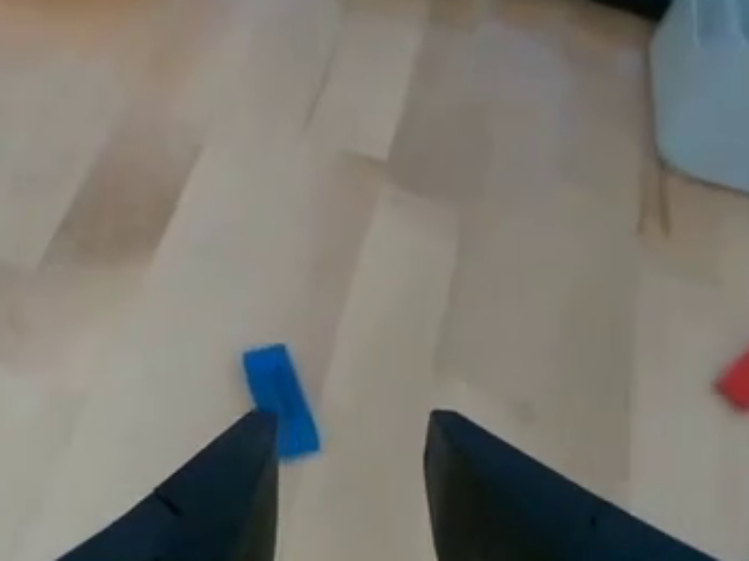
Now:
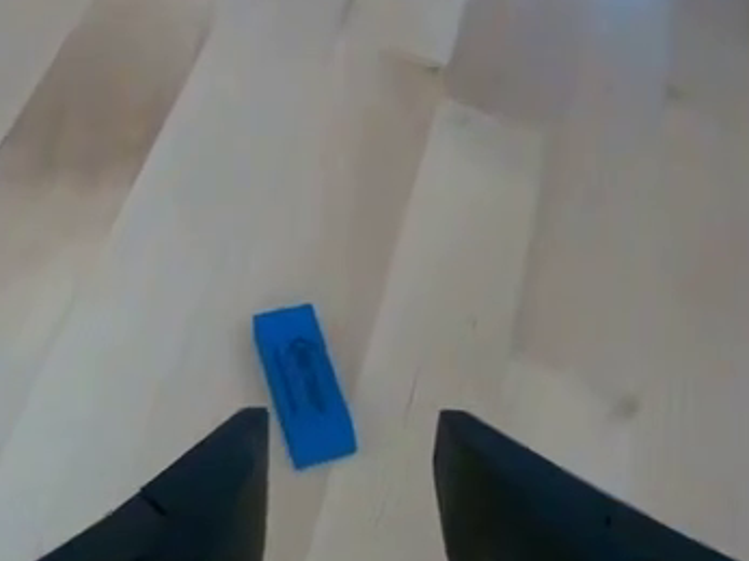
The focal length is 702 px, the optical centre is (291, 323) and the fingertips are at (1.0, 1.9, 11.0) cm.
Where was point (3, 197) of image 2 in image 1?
[57, 275]
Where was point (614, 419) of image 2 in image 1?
[518, 423]
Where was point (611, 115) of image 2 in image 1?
[515, 191]
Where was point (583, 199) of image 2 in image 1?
[492, 257]
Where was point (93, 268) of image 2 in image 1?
[124, 324]
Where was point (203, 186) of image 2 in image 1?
[203, 259]
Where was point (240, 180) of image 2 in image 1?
[230, 253]
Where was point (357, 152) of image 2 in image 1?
[318, 228]
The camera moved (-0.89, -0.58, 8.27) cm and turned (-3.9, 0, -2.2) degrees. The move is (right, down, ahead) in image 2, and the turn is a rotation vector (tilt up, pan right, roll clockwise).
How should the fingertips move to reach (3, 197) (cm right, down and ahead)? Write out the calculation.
Same point in image 1: (57, 275)
Lens distortion: small
With the camera's turn undone = (57, 275) rotated by (3.9, 0, 2.2) degrees = (58, 218)
Disparity in x = 58 − 3 = 55 px
Pixels from centre = 58 − 291 = -233 px
Depth = (focal length × move right − pixels from centre × move ahead) ÷ disparity = (702 × (-0.89) − (-233) × 8.27) ÷ 55 = (-624.78 − (-1926.91)) ÷ 55 = 1302.13 ÷ 55 = 23.7 cm
Right of the camera = (x − centre x) × depth ÷ focal length = (3 − 291) × 23.7 ÷ 702 = -9.7 cm
Down from the camera = (y − centre y) × depth ÷ focal length = (197 − 323) × 23.7 ÷ 702 = -4.3 cm
Offset = (right, down, depth) − fingertips = (-9.7, -4.3, 23.7) − (1.0, 1.9, 11.0) = (-10.7, -6.2, 12.7) cm
Would closing now pinch that exact spot? no
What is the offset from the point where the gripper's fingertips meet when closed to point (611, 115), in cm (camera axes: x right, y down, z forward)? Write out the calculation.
Same point in image 1: (515, 191)
Lens distortion: small
With the camera's turn undone = (515, 191) rotated by (3.9, 0, 2.2) degrees = (524, 150)
Disparity in x = 524 − 611 = -87 px
Pixels from centre = 524 − 291 = 233 px
Depth = (focal length × move right − pixels from centre × move ahead) ÷ disparity = (702 × (-0.89) − 233 × 8.27) ÷ (-87) = (-624.78 − 1926.91) ÷ (-87) = -2551.69 ÷ (-87) = 29.3 cm
Right of the camera ≈ 13.6 cm
Down from the camera ≈ -8.8 cm
Offset = (right, down, depth) − fingertips = (13.6, -8.8, 29.3) − (1.0, 1.9, 11.0) = (12.6, -10.7, 18.3) cm
Would closing now pinch that exact spot? no
